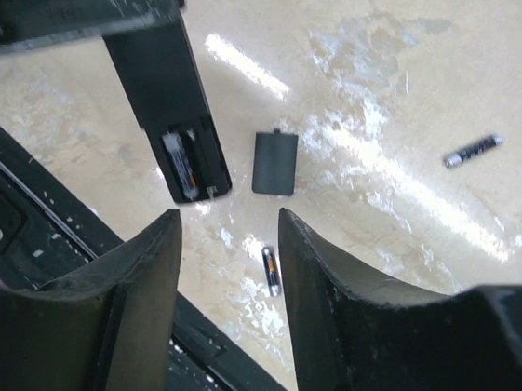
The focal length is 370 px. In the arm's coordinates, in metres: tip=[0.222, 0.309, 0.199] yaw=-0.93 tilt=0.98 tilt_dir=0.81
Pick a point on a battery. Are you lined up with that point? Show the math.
Battery: at (274, 281)
Spot straight below the gripper: (282, 209)
Error right in the image ~ -0.008 m
Error up in the image ~ -0.065 m
Image right, in the arm's axes = (cos(yaw), sin(yaw)) = (cos(-0.93), sin(-0.93)) = (0.598, -0.802)
Image up, in the arm's axes = (-sin(yaw), cos(yaw)) = (0.802, 0.598)
Move = error right * image right + error up * image up = -0.008 * (0.598, -0.802) + (-0.065) * (0.802, 0.598) = (-0.057, -0.032) m
Goal = tip + move = (0.222, 0.309) + (-0.057, -0.032) = (0.165, 0.277) m
Distance to move = sqrt((-0.057)**2 + (-0.032)**2) = 0.065 m
Lined up (within 0.02 m)? 0.065 >= 0.02, so no
